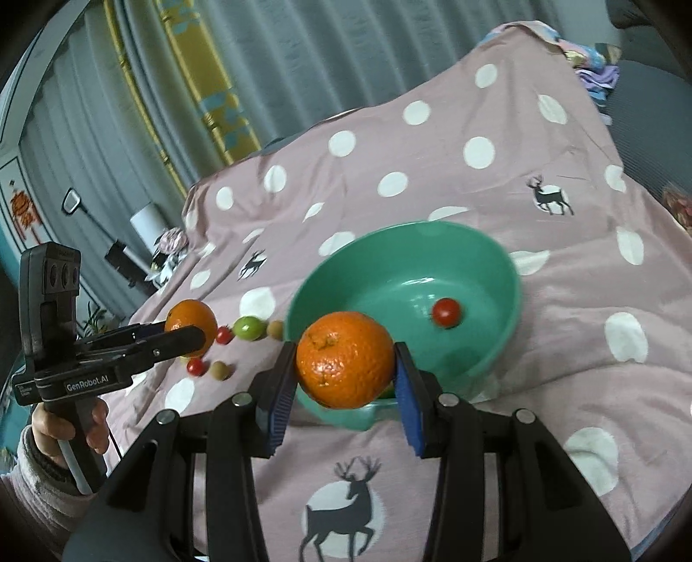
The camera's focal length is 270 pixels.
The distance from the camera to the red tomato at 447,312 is 9.6 in.
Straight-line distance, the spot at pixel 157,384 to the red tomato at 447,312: 17.4 in.
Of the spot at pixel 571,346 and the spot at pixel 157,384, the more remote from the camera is the spot at pixel 157,384.
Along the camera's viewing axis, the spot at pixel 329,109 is 35.0 in out.
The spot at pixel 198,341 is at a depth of 6.4 in.
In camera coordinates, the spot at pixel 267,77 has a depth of 31.7 in.
